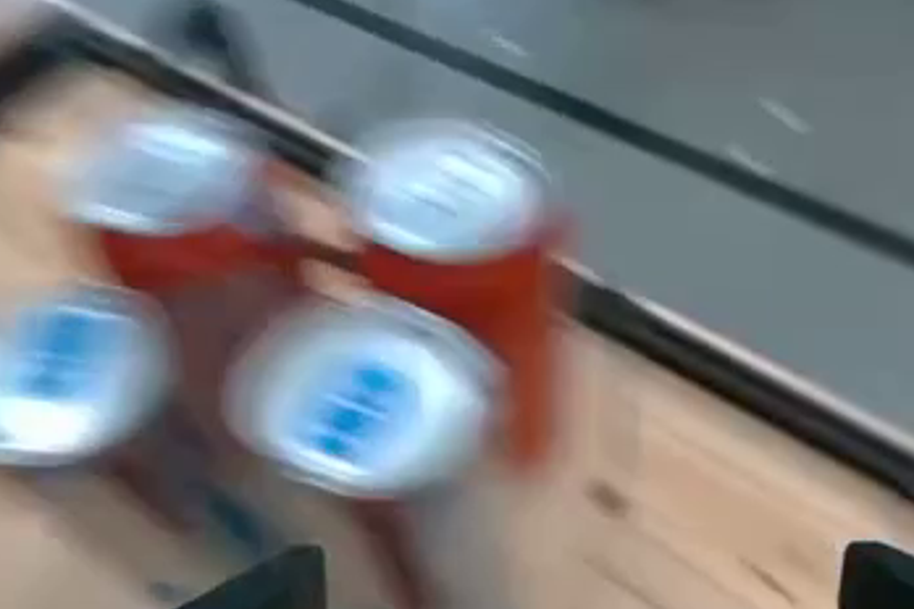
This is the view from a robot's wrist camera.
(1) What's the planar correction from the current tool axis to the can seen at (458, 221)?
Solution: 0.025 m left and 0.027 m up should do it.
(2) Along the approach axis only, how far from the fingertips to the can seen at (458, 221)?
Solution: Around 0.141 m to go.
